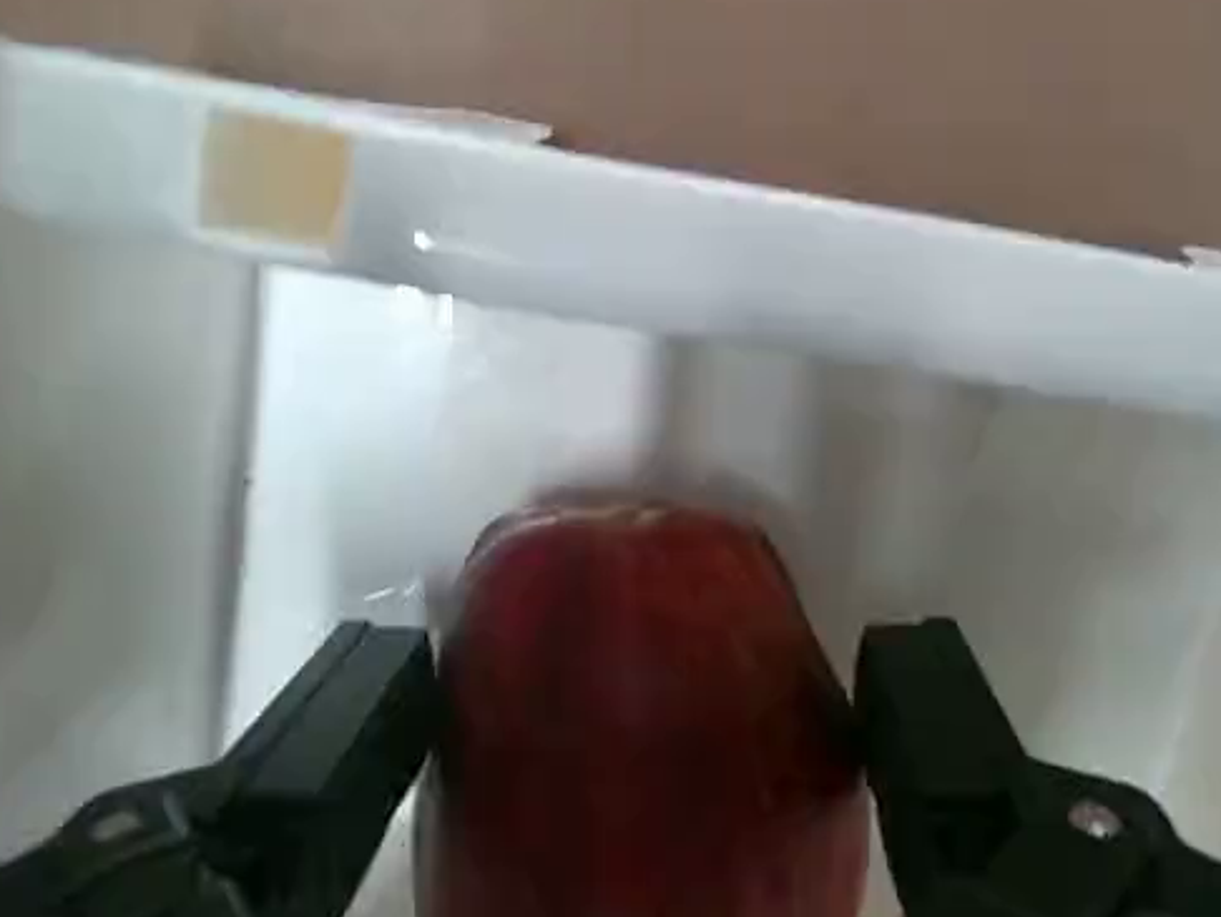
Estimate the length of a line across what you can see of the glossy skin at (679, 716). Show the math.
Actual size ≈ 5.3 cm
Edges: (448, 716), (847, 716)
Size in the image = 847 - 448 = 399 px
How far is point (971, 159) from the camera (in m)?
0.178
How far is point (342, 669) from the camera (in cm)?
12.0
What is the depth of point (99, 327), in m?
0.142
